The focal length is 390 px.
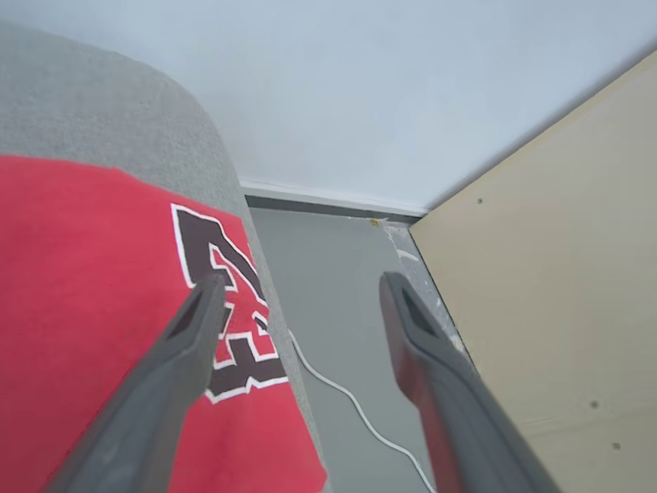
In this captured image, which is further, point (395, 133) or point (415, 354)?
point (395, 133)

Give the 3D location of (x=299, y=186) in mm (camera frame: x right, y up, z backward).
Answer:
(-55, 112, -739)

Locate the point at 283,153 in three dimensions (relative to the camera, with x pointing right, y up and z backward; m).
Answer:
(-0.074, 0.150, -0.638)

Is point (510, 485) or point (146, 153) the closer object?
point (510, 485)

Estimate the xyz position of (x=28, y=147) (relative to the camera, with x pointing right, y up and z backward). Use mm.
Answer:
(-162, 54, -205)

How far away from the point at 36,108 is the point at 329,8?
345mm

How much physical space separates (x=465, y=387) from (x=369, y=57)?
54.0 centimetres

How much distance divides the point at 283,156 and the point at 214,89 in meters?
0.170

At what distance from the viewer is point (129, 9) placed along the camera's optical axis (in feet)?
1.273

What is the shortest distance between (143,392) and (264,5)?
463 mm

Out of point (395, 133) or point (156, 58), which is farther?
point (395, 133)

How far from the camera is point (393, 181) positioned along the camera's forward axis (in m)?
0.839

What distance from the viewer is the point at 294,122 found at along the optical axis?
0.591 meters

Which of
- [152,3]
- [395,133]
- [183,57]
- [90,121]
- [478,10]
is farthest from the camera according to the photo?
[395,133]

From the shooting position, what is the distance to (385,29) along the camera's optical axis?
0.504 meters

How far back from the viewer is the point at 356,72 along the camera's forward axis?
548mm

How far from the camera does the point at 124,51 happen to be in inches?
16.40

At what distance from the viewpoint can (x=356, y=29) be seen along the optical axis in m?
0.492

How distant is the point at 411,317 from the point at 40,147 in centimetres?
22.6

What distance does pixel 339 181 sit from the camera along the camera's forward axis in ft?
2.514

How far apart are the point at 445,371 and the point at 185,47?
47.3 centimetres

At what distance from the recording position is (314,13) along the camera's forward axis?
0.456 m

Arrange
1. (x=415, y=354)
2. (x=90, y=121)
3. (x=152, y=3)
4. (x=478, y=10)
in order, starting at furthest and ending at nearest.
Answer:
(x=478, y=10)
(x=152, y=3)
(x=90, y=121)
(x=415, y=354)
